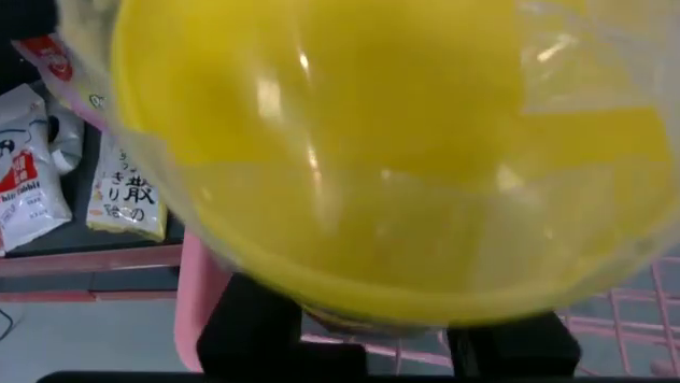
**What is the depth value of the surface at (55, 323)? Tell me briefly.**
Looks like 1.099 m.

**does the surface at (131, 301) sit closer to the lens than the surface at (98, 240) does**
nope

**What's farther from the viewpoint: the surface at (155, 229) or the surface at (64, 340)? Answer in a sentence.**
The surface at (64, 340), it's more distant.

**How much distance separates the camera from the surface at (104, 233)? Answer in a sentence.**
Its depth is about 0.459 m.

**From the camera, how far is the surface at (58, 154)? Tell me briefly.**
Estimated at 0.490 m.

